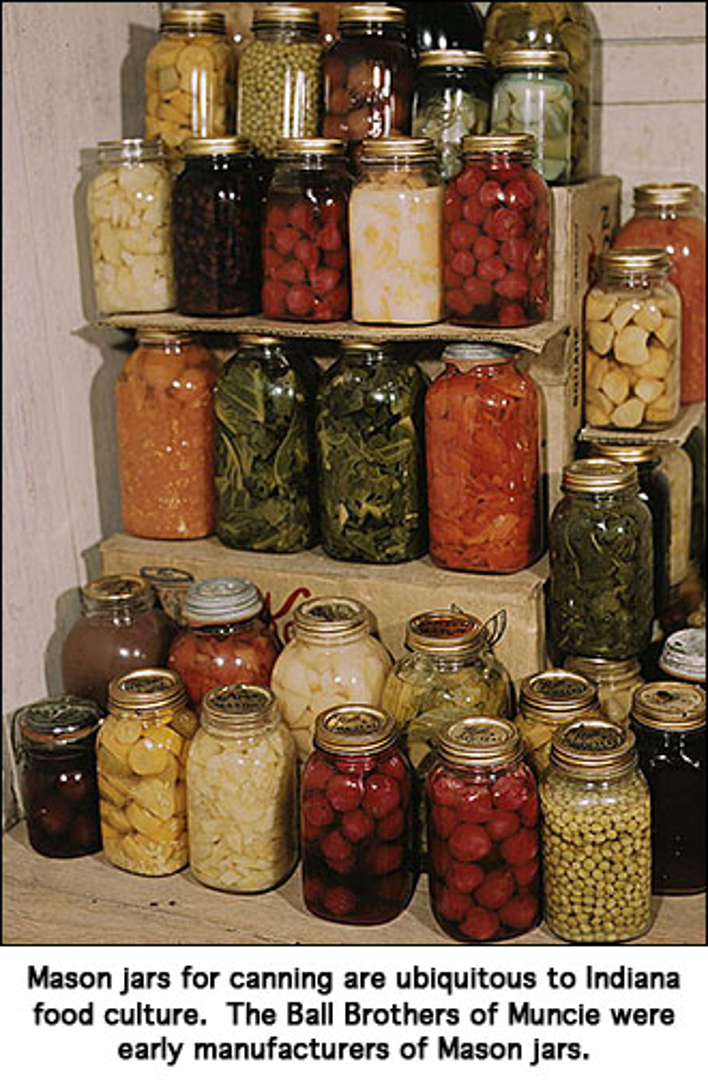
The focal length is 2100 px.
What's the z-distance of the jar of pickled greens at (x=372, y=456) from the camera? [cm]
Answer: 186 cm
Grasp planning: width of the jar of pickled greens at (x=372, y=456)? [cm]
Answer: 9 cm
Ignore everything else; how wide is the jar of cauliflower at (x=241, y=792)? [cm]
Answer: 9 cm
Is the clear glass jar at (x=483, y=462) small enough across to fit a 4.7 cm opening?
Answer: No
What length does the jar of red cherries at (x=483, y=831) have? [cm]
Answer: 18 cm
Measure longest side of the jar of beets at (x=357, y=818). [cm]
Answer: 17 cm
Give me the depth of the gold jar lid at (x=355, y=730). [cm]
Answer: 167 cm
What does the jar of beets at (x=357, y=818) measure across? [cm]
Answer: 9 cm
